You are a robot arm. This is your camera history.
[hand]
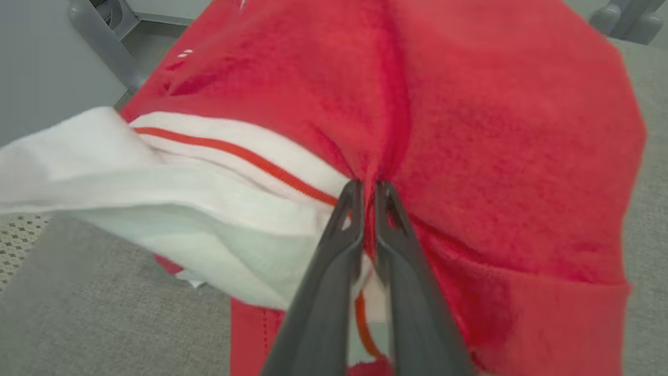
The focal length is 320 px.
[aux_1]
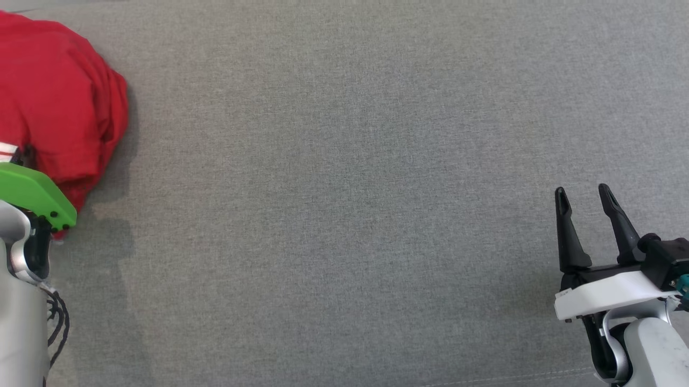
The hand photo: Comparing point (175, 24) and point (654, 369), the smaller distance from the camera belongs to point (654, 369).
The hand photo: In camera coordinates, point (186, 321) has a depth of 15.8 centimetres.
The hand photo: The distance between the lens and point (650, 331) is 13.0 centimetres.
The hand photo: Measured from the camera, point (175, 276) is 16.7 centimetres away.
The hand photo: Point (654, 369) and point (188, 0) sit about 83.7 centimetres from each other.
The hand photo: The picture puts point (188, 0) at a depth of 65.2 centimetres.
